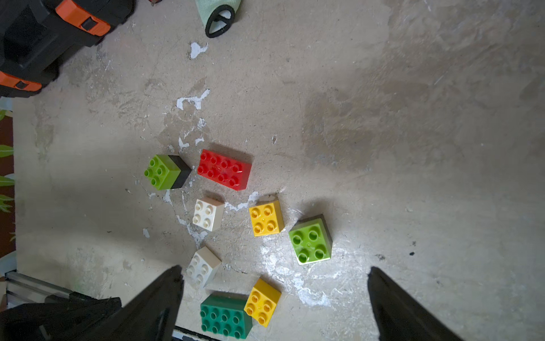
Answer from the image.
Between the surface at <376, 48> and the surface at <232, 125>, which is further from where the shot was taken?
surface at <232, 125>
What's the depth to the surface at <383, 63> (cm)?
19.2
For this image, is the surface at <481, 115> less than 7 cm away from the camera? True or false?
False.
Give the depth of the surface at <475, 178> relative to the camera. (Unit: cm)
16.8
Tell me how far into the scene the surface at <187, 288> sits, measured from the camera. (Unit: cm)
28.3
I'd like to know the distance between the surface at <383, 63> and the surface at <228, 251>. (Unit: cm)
27.1
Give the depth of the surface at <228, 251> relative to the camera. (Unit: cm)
25.8
